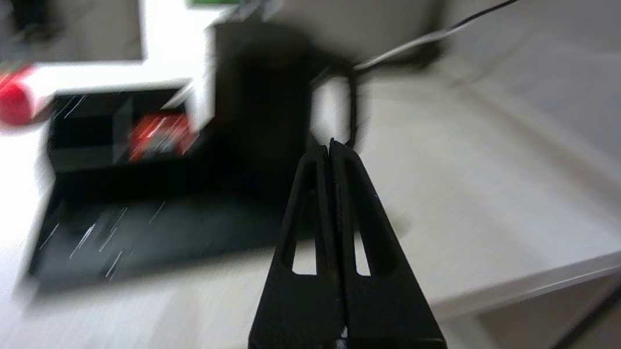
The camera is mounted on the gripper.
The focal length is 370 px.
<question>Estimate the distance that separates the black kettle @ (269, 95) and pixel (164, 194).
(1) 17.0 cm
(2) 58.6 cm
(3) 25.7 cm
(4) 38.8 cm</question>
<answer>1</answer>
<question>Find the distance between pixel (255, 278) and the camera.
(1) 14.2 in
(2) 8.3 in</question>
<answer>1</answer>
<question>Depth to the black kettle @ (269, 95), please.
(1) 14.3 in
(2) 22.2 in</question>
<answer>1</answer>
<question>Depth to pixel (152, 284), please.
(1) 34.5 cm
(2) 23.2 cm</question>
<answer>1</answer>
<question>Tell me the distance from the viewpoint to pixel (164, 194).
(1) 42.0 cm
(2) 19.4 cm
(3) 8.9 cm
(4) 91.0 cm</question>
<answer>1</answer>
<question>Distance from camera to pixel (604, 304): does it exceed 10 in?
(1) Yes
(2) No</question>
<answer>1</answer>
